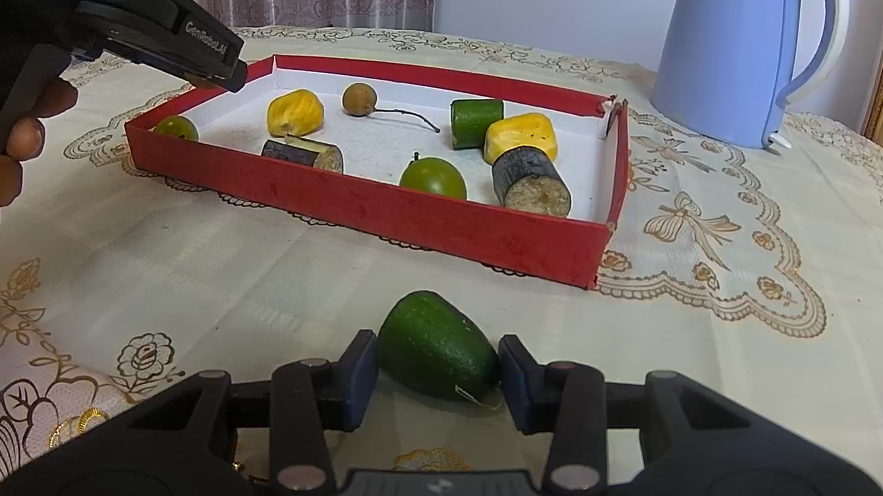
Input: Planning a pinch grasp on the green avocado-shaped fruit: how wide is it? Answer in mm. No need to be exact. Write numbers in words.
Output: forty-one millimetres
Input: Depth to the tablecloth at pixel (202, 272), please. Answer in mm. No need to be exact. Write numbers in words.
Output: two hundred one millimetres
